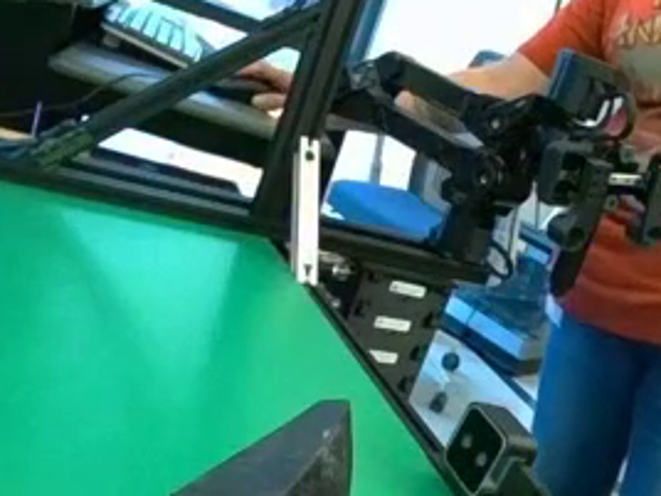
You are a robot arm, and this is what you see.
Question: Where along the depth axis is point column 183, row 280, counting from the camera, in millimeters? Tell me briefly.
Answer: Close to 638 mm.

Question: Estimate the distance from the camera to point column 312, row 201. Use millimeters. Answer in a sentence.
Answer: I'd say 770 mm.

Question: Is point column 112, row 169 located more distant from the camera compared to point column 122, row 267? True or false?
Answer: true

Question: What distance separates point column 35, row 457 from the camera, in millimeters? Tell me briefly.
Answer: 380 mm from the camera.

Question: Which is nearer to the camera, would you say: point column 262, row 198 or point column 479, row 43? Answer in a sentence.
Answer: That's point column 262, row 198.

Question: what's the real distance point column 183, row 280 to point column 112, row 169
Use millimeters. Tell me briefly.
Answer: approx 200 mm

